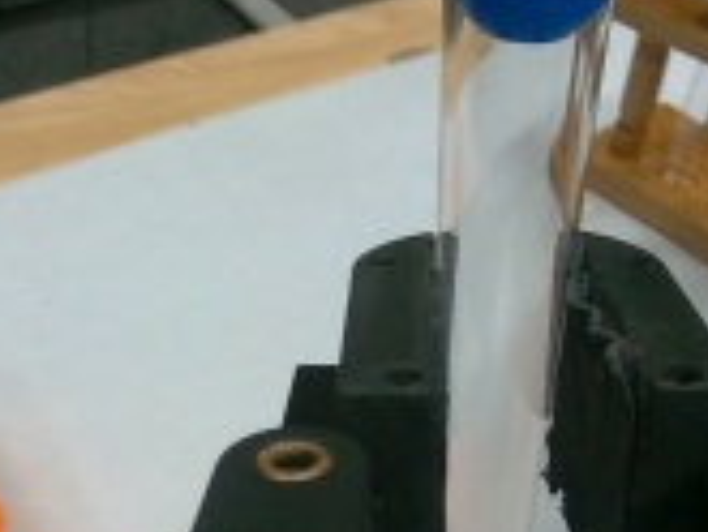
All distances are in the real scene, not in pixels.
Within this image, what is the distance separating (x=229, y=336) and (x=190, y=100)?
197 millimetres

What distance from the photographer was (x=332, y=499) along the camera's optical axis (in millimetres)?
68

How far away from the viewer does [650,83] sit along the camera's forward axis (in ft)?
1.22

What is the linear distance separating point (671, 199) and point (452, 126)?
0.33m

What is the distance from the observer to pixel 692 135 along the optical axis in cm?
39.9

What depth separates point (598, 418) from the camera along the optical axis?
83 mm

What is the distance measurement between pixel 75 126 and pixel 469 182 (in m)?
0.42

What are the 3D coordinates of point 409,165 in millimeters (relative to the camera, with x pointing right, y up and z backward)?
(25, 44, -411)

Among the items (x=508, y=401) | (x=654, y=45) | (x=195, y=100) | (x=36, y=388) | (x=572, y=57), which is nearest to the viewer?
(x=572, y=57)

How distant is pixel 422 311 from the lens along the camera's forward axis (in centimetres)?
9.1

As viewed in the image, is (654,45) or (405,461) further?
(654,45)

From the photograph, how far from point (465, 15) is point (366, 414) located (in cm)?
3.3

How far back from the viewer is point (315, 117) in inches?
17.29

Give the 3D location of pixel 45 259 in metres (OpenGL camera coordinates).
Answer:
(-0.115, 0.002, -0.356)

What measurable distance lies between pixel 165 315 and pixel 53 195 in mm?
89

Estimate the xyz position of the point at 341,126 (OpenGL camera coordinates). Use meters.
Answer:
(-0.005, 0.064, -0.433)

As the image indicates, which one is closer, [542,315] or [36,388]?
[542,315]

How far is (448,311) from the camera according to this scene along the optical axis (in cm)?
8.3

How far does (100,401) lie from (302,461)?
244mm

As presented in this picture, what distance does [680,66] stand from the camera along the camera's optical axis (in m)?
0.49

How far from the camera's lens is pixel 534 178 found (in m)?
0.07

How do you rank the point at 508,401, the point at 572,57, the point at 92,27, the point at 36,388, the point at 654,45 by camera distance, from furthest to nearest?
the point at 92,27, the point at 654,45, the point at 36,388, the point at 508,401, the point at 572,57

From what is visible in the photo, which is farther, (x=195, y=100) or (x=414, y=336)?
(x=195, y=100)
